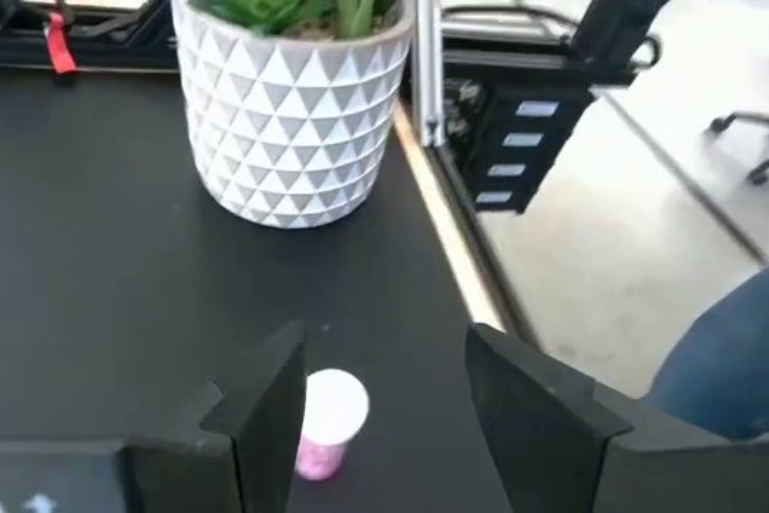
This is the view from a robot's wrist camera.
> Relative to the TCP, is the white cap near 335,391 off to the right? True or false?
False
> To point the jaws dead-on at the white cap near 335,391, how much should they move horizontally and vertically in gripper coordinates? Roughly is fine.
1 in left and 2 in down.
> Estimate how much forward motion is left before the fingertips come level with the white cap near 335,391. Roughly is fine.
2 in.
